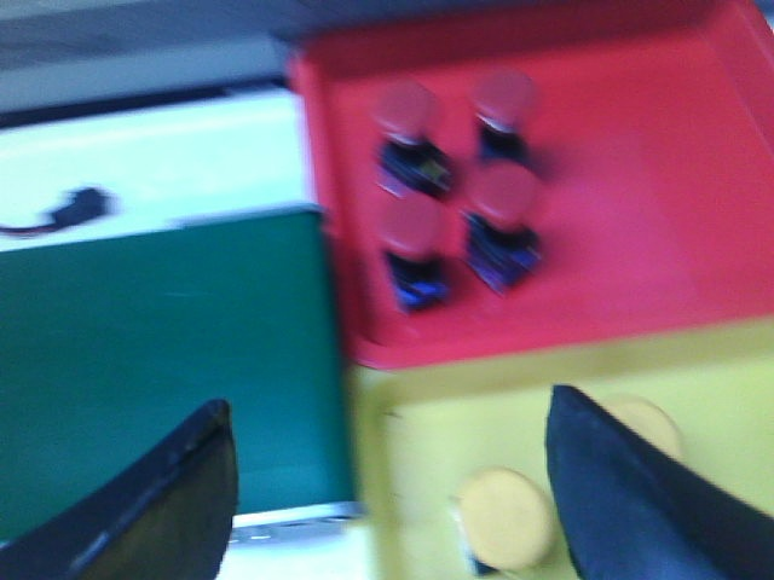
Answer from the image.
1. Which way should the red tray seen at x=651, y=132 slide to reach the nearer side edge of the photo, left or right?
Right
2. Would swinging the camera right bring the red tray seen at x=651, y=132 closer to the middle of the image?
Yes
